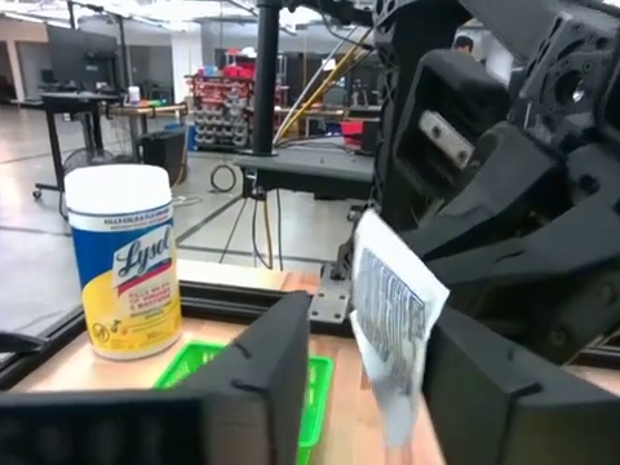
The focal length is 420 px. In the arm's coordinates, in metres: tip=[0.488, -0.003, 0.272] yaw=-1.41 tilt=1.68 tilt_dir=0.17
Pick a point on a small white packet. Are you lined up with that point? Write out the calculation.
Small white packet: pixel (399, 295)
Going straight down, the gripper lands at: (362, 309)
Gap right in the picture ≈ 0.007 m
Gap up in the picture ≈ -0.007 m, ignoring height (the point only appears above the landing spot because of the viewpoint)
Picture right, in the arm's axes = (cos(yaw), sin(yaw)) = (cos(-1.41), sin(-1.41)) = (0.160, -0.987)
Picture up, in the arm's axes = (-sin(yaw), cos(yaw)) = (0.987, 0.160)
Move = gap right * picture right + gap up * picture up = 0.007 * (0.160, -0.987) + (-0.007) * (0.987, 0.160) = (-0.006, -0.008) m
Goal = tip + move = (0.488, -0.003) + (-0.006, -0.008) = (0.482, -0.011) m
Distance to move = sqrt((-0.006)^2 + (-0.008)^2) = 0.010 m
Lined up (within 0.02 m)? 0.010 < 0.02, so yes
